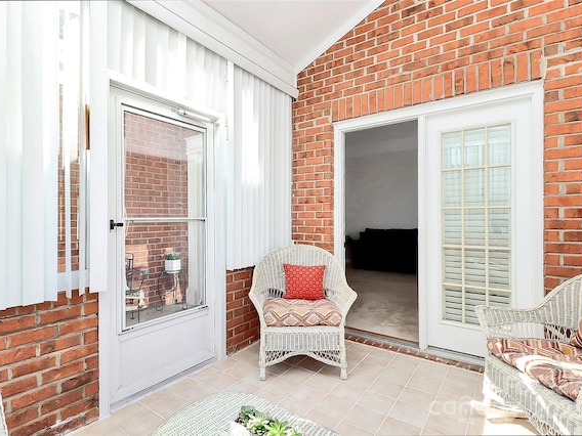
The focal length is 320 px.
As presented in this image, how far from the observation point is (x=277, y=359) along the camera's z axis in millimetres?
2436

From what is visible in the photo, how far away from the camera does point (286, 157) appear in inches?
139

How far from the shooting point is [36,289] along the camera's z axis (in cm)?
161

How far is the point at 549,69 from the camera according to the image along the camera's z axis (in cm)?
232

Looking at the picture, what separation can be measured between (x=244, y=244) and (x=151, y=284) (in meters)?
0.90

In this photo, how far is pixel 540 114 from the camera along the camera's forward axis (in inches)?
94.2

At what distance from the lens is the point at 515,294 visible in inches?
101

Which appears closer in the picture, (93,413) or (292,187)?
(93,413)

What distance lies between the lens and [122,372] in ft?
6.86

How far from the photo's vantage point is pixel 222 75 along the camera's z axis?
108 inches

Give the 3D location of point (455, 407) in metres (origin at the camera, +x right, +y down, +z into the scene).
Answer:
(1.04, 1.20, 2.06)

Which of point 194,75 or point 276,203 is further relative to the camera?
point 276,203

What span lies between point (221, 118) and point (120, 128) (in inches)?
34.6

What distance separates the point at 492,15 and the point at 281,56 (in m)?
1.87

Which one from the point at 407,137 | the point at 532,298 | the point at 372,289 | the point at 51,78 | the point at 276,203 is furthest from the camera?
the point at 407,137

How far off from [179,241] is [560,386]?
242cm

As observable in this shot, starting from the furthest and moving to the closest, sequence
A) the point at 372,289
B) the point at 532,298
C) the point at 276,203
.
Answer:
the point at 372,289 > the point at 276,203 > the point at 532,298

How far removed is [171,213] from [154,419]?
1.37 meters

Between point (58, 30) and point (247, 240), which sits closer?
point (58, 30)

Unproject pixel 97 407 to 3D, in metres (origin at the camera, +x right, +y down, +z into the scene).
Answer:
(-1.19, 1.17, 1.93)

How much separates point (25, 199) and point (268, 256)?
6.26 ft

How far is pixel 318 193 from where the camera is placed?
3.46m

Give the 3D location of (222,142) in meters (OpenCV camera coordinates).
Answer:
(-0.59, -0.65, 2.76)
